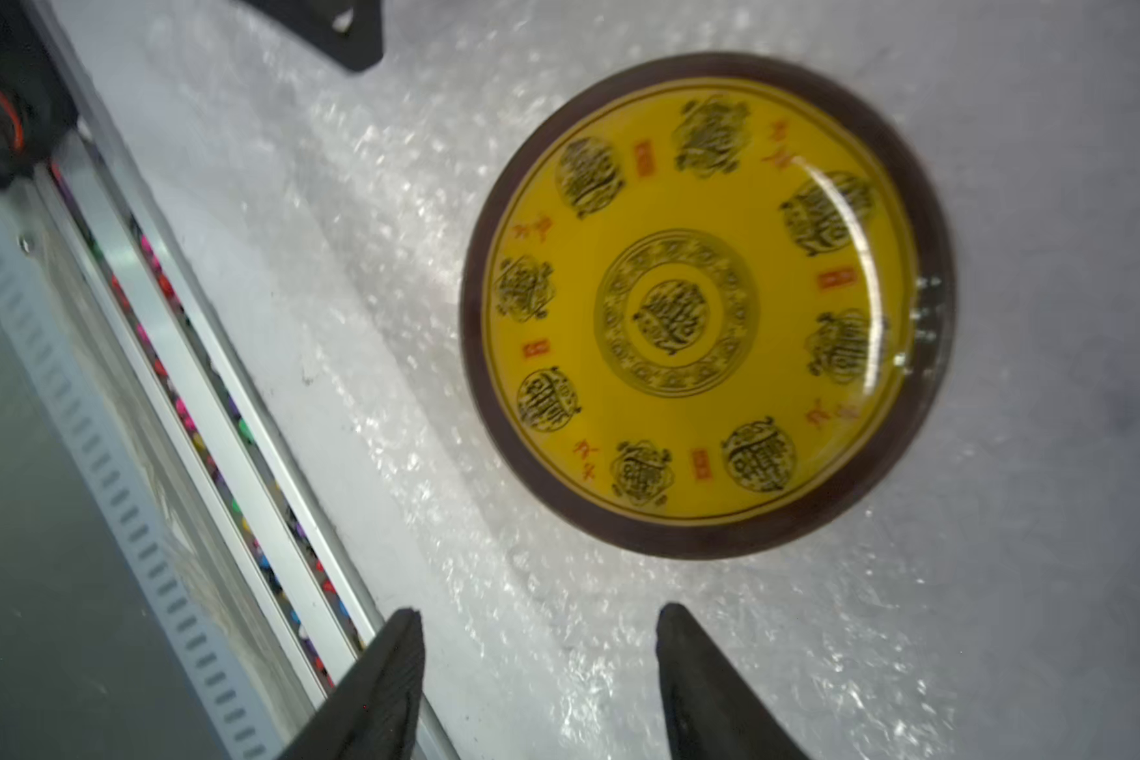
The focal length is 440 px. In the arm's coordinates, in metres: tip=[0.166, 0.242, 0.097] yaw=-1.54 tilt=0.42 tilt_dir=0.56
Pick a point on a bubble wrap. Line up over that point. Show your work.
Bubble wrap: at (928, 639)
Going straight down, the gripper lands at: (580, 502)
Offset right in the image ≈ 0.123 m
Offset up in the image ≈ -0.038 m
Image right, in the arm's axes = (cos(yaw), sin(yaw)) = (cos(-1.54), sin(-1.54)) = (0.031, -1.000)
Image up, in the arm's axes = (-sin(yaw), cos(yaw)) = (1.000, 0.031)
Move = offset right × image right + offset up × image up = 0.123 × (0.031, -1.000) + (-0.038) × (1.000, 0.031) = (-0.034, -0.124) m
Goal = tip + move = (0.166, 0.242) + (-0.034, -0.124) = (0.132, 0.118) m
Distance to move = √((-0.034)² + (-0.124)²) = 0.129 m
Lined up already (within 0.02 m)? 0.129 ≥ 0.02, so no
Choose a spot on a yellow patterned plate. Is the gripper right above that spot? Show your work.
Yellow patterned plate: at (707, 286)
Going straight down, the gripper lands at: (580, 502)
Offset right in the image ≈ 0.043 m
Offset up in the image ≈ 0.078 m
Image right, in the arm's axes = (cos(yaw), sin(yaw)) = (cos(-1.54), sin(-1.54)) = (0.031, -1.000)
Image up, in the arm's axes = (-sin(yaw), cos(yaw)) = (1.000, 0.031)
Move = offset right × image right + offset up × image up = 0.043 × (0.031, -1.000) + 0.078 × (1.000, 0.031) = (0.079, -0.041) m
Goal = tip + move = (0.166, 0.242) + (0.079, -0.041) = (0.245, 0.201) m
Distance to move = √(0.079² + (-0.041)²) = 0.089 m
Lined up (within 0.02 m)? 0.089 ≥ 0.02, so no
